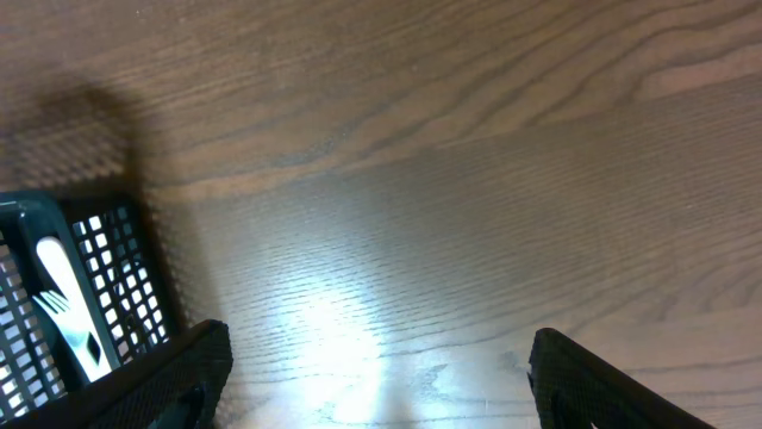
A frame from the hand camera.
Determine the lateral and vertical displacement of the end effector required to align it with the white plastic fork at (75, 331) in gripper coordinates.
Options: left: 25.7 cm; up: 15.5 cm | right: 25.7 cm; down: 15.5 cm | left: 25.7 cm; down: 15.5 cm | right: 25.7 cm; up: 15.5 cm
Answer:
left: 25.7 cm; down: 15.5 cm
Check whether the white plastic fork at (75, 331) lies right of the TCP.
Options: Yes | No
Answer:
No
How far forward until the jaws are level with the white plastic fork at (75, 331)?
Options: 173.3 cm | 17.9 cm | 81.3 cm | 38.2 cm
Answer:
17.9 cm
